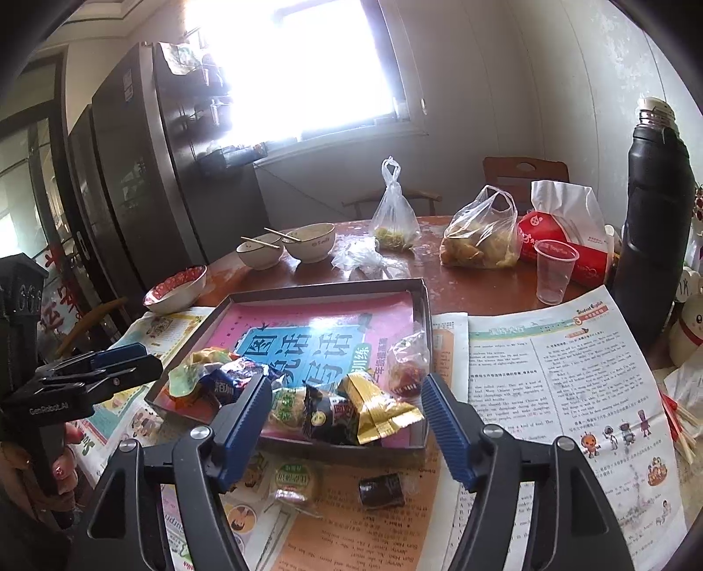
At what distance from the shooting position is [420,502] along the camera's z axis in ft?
0.504

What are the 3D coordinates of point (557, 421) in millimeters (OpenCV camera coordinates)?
(184, 100, 170)

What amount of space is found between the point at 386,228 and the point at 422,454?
44.7 cm

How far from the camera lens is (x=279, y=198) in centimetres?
136.6

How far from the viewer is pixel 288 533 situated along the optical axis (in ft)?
0.480

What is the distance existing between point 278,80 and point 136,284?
4.323ft

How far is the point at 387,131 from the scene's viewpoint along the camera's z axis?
1080 millimetres

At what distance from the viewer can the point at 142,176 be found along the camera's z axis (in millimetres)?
724

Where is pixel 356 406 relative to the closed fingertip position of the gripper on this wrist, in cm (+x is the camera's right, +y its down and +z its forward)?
(0.4, 2.9, 4.2)

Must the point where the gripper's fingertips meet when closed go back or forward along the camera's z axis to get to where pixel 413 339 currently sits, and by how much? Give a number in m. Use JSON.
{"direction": "forward", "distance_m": 0.093}

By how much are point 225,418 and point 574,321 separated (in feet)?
1.166

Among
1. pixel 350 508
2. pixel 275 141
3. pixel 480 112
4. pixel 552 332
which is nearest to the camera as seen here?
pixel 350 508

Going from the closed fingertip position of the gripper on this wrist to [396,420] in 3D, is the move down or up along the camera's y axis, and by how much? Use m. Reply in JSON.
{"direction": "down", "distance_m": 0.031}

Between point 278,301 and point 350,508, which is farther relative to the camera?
point 278,301

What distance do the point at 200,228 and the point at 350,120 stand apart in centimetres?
90.2

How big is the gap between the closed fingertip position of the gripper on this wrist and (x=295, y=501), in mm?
109

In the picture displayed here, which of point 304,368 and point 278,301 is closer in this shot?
point 304,368

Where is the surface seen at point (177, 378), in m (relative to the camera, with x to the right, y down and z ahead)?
(-0.177, 0.074, 0.231)

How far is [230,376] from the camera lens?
9.21 inches

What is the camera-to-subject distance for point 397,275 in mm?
367

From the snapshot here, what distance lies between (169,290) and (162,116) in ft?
2.441

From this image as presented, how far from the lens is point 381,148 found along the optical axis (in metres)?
1.137

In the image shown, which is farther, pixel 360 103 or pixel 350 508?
pixel 360 103

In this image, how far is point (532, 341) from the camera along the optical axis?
0.826ft

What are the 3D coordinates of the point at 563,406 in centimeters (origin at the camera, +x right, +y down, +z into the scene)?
(19.8, 9.1, 17.8)

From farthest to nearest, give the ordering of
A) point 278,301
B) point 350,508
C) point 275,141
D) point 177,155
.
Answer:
point 275,141 > point 177,155 > point 278,301 > point 350,508

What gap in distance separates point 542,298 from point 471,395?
20.2 centimetres
